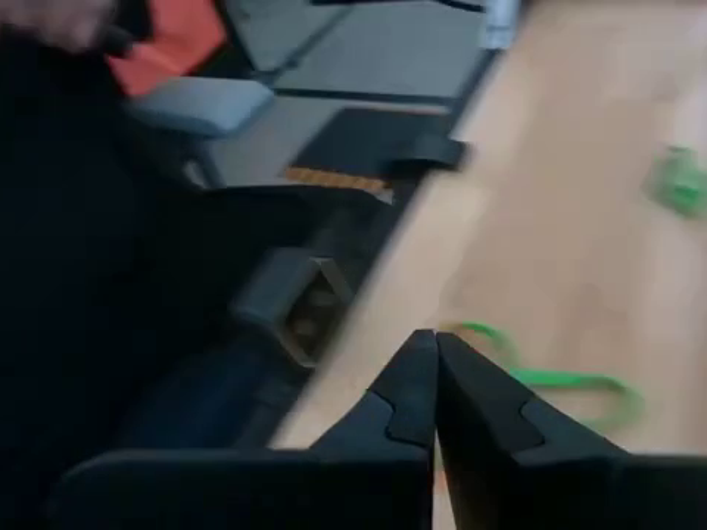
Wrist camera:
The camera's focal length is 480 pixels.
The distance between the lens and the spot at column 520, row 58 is 0.387 meters.
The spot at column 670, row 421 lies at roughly 0.179 meters from the camera.
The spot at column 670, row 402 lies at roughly 0.184 meters from the camera.
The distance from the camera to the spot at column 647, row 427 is 0.181 meters.
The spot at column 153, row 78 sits 1.845 meters from the camera.
